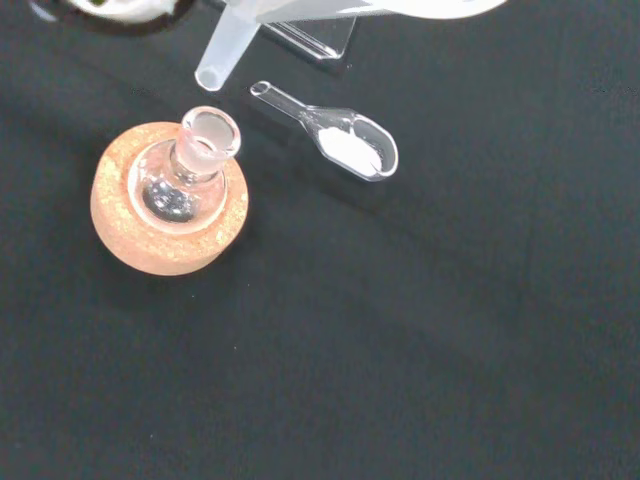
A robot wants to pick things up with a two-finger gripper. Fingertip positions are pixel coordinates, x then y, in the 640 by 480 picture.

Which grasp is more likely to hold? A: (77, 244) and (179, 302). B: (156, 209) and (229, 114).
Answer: B

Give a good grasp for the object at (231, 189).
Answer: [[146, 118], [252, 180]]

